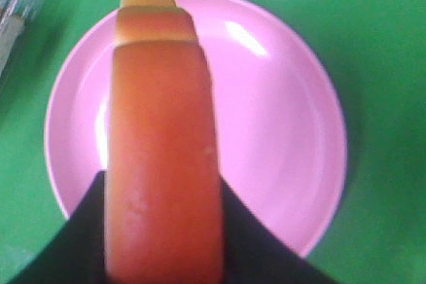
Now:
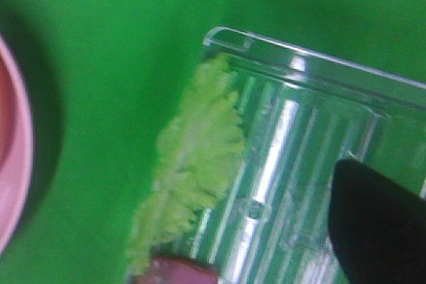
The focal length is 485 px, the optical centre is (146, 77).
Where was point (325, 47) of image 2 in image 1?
out of view
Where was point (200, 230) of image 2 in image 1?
out of view
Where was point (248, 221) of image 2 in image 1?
out of view
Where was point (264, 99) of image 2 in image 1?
out of view
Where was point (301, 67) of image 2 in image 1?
out of view
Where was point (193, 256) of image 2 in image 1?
out of view
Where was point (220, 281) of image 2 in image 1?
out of view
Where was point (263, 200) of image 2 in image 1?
out of view
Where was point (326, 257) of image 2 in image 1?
out of view
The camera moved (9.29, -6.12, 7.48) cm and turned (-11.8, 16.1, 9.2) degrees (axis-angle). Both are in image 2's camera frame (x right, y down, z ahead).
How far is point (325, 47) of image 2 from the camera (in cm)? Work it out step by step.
Match in image 1: out of view, so can't triangulate
Depth by eye ≈ 28.7 cm
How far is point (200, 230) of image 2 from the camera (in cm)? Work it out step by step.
Match in image 1: out of view, so can't triangulate
Depth by eye ≈ 29.1 cm
